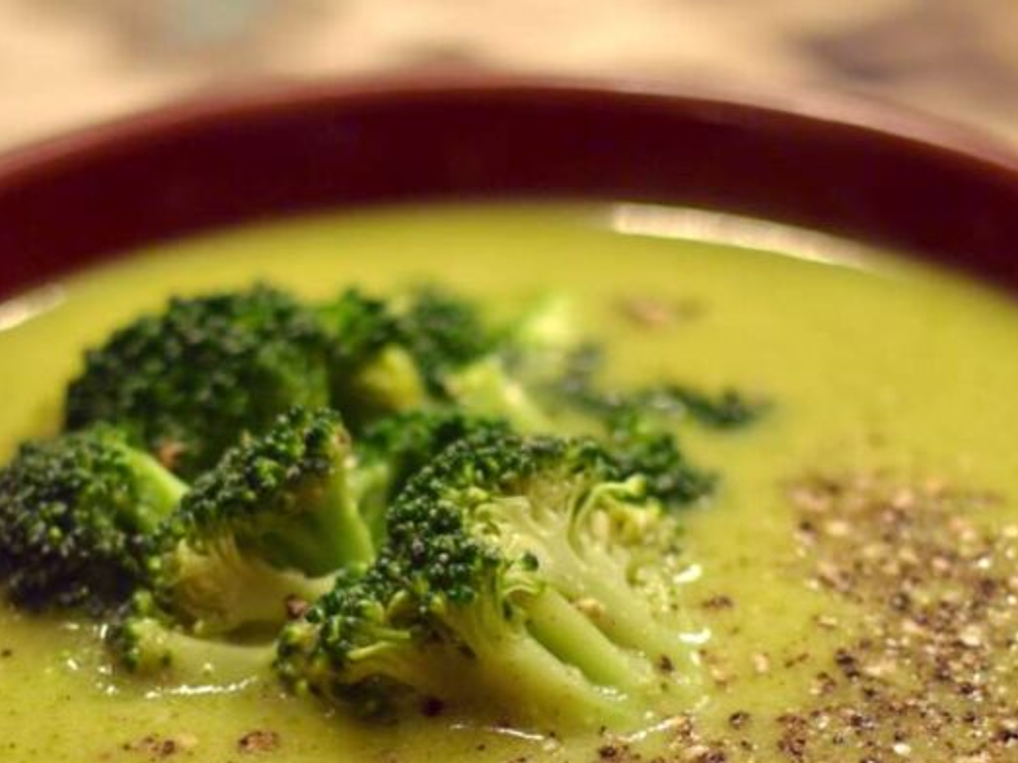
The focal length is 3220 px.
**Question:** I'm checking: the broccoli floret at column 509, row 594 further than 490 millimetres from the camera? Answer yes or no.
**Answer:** no

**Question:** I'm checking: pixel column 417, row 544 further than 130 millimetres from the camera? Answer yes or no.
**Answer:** yes

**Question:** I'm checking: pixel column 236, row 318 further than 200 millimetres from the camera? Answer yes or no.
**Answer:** yes

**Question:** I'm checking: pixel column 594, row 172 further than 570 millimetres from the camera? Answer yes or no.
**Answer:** no

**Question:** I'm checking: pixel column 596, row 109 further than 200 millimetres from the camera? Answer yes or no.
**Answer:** yes

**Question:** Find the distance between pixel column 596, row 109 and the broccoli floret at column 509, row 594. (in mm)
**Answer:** 114 millimetres

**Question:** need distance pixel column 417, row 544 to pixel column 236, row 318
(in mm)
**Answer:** 46 millimetres

